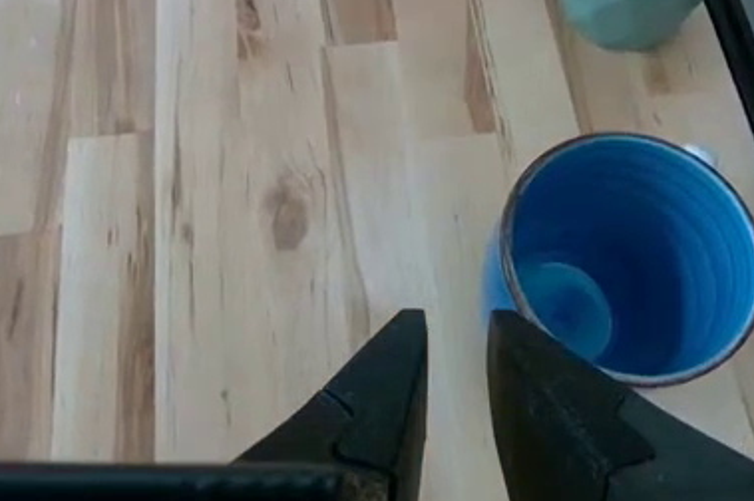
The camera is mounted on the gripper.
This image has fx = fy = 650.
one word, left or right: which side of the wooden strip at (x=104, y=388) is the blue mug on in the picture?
right
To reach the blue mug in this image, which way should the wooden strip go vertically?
up
